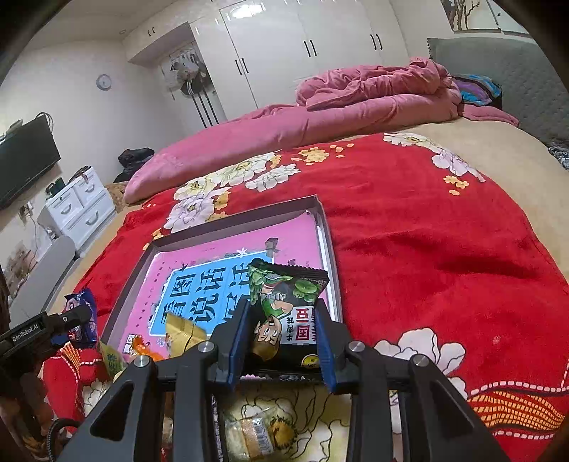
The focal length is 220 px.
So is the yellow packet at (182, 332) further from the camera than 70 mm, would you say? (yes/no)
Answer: yes
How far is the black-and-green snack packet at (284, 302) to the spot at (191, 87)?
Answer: roughly 359.0 cm
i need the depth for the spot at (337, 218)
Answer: It's roughly 28.4 cm from the lens.
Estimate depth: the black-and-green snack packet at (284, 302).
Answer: Maybe 11.8 cm.
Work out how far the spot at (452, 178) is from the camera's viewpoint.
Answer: 25.7 cm, roughly.
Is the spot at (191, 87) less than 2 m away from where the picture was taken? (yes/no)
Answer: no
